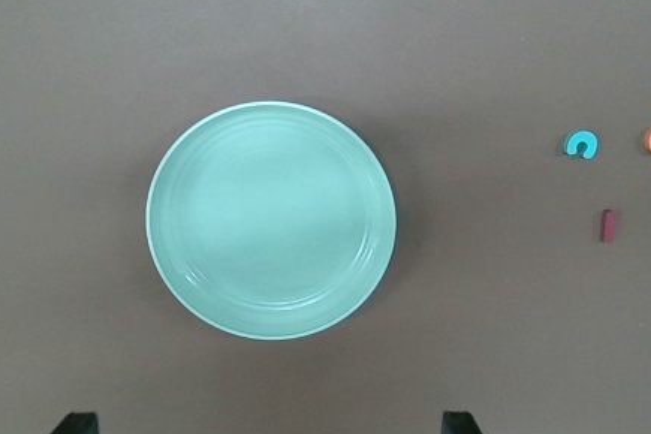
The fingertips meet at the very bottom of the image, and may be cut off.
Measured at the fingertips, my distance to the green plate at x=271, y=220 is 32.0 cm.
